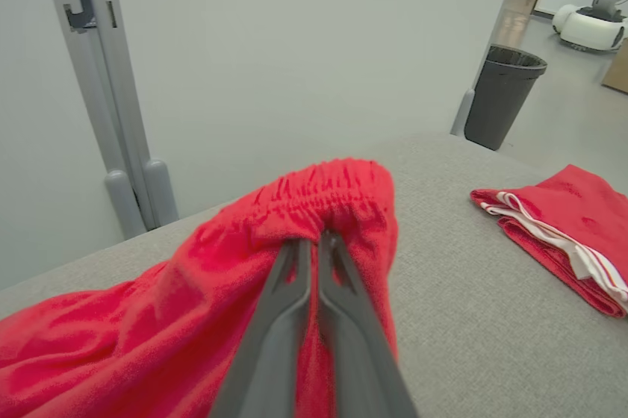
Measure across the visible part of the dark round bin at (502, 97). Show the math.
Physical size ≈ 16.9 cm
Opposite edges: (475, 87), (521, 105)
Size in the image = √((521 - 475)² + (105 - 87)²) = 49 px
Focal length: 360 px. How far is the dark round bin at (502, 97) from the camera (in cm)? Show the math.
Depth = focal length × physical size / size in the image = 360 × 16.9 / 49 = 124.2 cm
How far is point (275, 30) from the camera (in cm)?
67.9
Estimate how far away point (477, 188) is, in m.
0.460
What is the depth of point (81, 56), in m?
0.517
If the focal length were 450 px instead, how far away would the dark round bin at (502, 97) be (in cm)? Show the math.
Depth = focal length × physical size / size in the image = 450 × 16.9 / 49 = 155.2 cm
